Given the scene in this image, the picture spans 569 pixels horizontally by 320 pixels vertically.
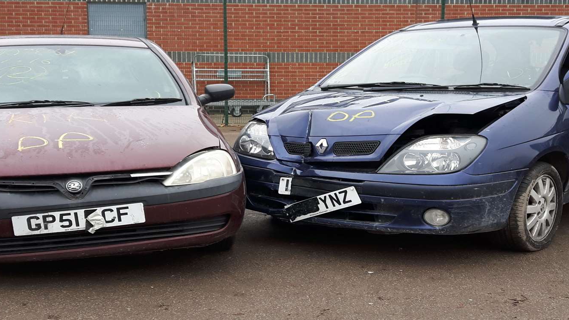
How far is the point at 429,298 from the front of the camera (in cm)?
323

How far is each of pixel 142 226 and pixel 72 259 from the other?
572 mm

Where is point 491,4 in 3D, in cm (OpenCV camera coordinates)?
(430, -324, 1391)

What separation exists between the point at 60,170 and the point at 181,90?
53.5 inches

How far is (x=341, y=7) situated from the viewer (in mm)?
13340

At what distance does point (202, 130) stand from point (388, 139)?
1.03m

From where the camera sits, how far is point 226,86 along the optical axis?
493 cm

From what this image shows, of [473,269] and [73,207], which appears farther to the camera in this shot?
[473,269]

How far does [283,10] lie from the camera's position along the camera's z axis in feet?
43.3

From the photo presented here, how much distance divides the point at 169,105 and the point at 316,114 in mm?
909

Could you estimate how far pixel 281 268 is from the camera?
369 centimetres

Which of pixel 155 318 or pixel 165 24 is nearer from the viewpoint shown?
pixel 155 318

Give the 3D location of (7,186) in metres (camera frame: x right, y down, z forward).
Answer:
(-1.29, 0.12, 3.06)

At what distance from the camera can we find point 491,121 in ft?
12.2

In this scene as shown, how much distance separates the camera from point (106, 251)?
3.21 metres

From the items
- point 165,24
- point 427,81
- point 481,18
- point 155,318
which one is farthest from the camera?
point 165,24

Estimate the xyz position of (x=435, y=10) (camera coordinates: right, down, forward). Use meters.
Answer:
(3.12, -3.09, 13.70)

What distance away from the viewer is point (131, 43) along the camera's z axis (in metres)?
4.81

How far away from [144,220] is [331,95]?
179 centimetres

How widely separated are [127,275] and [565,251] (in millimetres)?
2576

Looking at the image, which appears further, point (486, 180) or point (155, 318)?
point (486, 180)

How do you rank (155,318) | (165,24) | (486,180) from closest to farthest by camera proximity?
1. (155,318)
2. (486,180)
3. (165,24)

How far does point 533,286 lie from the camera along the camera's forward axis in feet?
11.2
